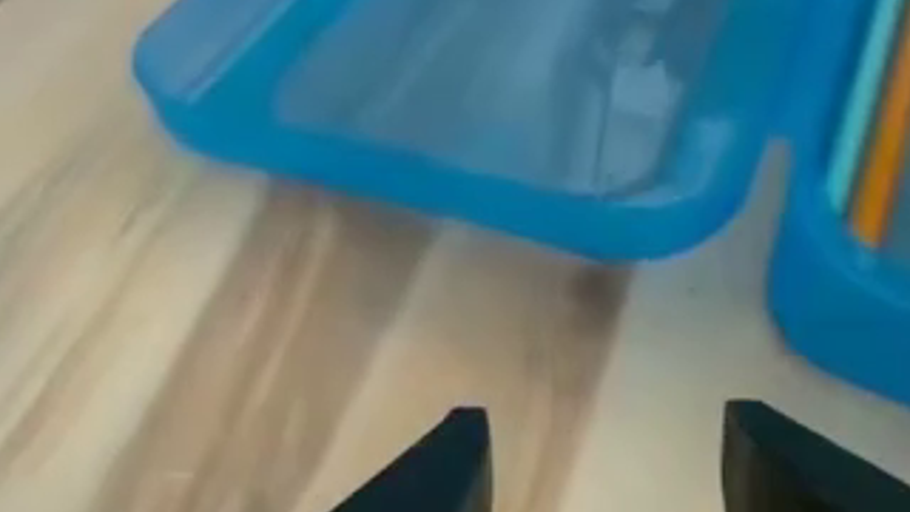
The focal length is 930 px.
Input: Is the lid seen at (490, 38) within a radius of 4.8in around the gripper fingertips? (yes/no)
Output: no
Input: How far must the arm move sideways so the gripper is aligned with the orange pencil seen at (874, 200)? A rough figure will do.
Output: 7cm to the right
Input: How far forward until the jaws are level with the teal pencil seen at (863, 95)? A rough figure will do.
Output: 14cm
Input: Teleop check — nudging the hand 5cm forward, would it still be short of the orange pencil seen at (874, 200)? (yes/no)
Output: yes
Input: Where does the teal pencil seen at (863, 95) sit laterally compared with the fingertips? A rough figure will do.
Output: 8cm to the right
